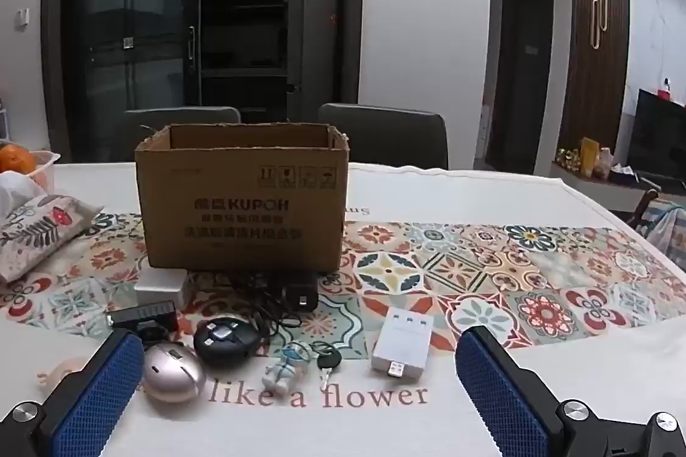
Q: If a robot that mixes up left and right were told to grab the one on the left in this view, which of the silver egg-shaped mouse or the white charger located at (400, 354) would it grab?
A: the white charger
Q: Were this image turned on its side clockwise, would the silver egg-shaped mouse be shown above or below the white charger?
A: above
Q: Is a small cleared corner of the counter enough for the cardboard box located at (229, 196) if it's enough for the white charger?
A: no
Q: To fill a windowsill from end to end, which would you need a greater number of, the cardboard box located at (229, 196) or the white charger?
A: the white charger
